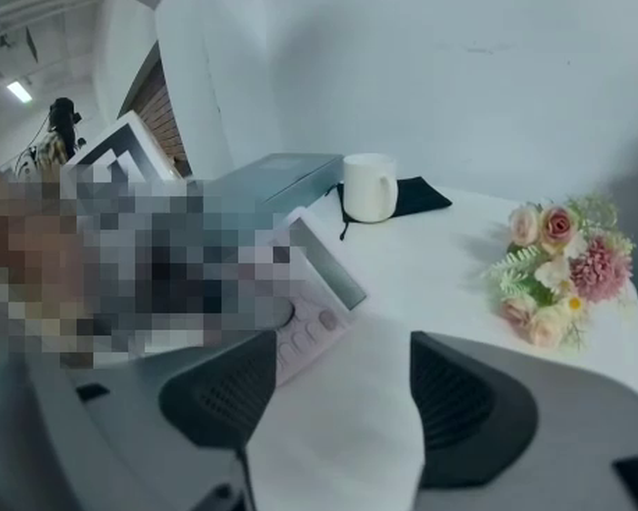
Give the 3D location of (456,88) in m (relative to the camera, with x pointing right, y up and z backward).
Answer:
(0.272, 0.329, -0.287)

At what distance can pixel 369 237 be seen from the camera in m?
0.305

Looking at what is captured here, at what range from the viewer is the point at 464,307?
0.191m

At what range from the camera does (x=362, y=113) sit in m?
0.437

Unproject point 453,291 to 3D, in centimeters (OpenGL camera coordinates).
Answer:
(14.8, -4.4, -20.8)

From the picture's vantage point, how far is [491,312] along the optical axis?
0.579 ft

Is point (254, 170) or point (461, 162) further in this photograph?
point (254, 170)

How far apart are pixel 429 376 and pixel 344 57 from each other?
0.599 metres

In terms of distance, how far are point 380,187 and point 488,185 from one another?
0.967 ft

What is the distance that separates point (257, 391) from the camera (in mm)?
84

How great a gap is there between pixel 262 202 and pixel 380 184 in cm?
18.1

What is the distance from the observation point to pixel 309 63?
1.387 ft

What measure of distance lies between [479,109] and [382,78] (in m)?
0.225

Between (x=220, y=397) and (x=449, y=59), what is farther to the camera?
(x=449, y=59)

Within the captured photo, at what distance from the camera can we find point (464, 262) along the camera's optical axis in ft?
0.767

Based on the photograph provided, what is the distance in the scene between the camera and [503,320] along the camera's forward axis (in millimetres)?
165

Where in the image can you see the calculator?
(311, 293)

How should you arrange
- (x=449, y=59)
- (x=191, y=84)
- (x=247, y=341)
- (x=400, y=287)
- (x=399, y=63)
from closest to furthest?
(x=247, y=341) < (x=400, y=287) < (x=449, y=59) < (x=399, y=63) < (x=191, y=84)
